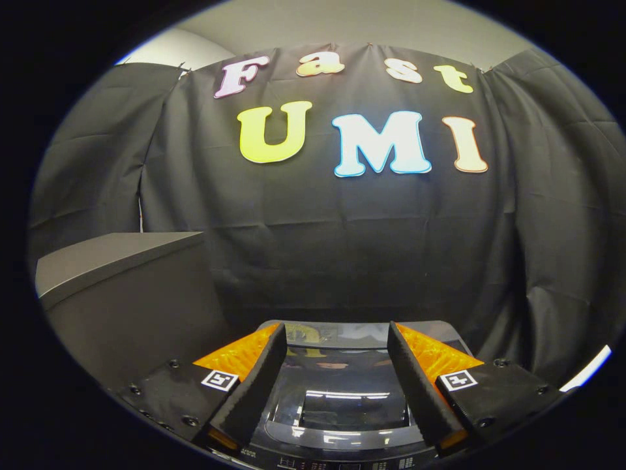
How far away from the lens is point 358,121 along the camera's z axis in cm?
68.4

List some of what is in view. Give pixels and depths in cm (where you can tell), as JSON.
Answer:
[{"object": "black cloth wall", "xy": [343, 248], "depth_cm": 75.7}, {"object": "pale ceiling", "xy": [343, 27]}, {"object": "dark grey cabinet", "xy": [121, 287]}, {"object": "washing machine lid", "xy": [343, 405]}, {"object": "thin bright strip", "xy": [587, 369]}, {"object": "control panel", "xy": [343, 465]}]

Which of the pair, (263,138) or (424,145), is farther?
(263,138)

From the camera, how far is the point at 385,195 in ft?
2.279

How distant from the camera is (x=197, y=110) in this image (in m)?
0.732

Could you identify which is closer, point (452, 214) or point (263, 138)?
point (452, 214)

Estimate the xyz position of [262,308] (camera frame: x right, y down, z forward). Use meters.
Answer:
(-0.225, 0.354, 0.849)

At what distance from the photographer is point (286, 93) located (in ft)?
2.395

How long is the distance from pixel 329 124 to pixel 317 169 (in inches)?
8.58

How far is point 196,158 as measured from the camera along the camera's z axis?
30.19 inches

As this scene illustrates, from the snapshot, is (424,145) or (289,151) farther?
(289,151)

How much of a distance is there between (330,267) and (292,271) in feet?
0.494

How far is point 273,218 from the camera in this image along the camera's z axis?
0.795 meters

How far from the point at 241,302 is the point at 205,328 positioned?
625mm

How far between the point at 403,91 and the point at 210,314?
1.038 m

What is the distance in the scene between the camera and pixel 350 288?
2.540 feet

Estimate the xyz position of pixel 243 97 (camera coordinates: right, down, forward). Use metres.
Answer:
(-0.349, -0.725, 0.749)

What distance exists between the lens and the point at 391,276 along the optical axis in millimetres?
731
